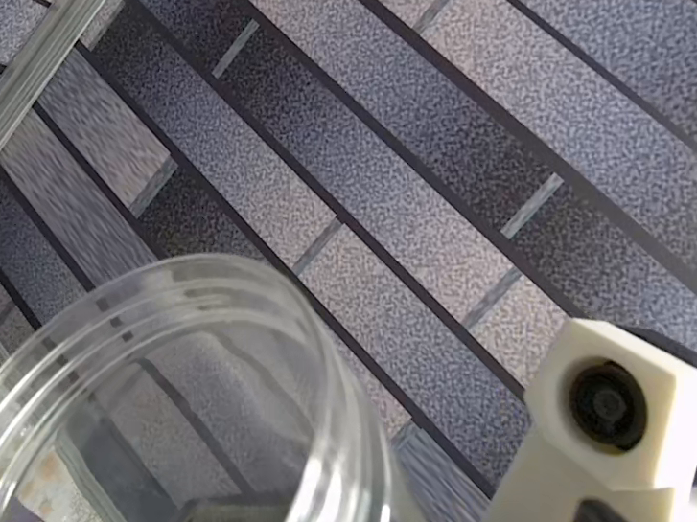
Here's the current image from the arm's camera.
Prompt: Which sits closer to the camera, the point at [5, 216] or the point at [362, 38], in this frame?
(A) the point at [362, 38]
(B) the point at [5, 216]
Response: (A)

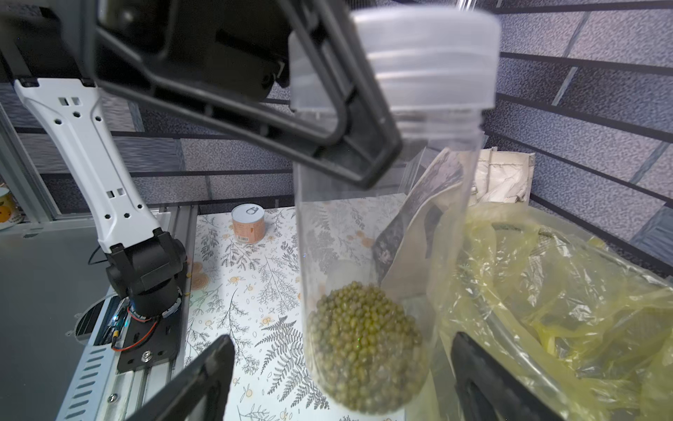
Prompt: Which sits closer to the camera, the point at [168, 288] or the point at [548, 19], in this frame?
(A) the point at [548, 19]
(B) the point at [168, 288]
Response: (B)

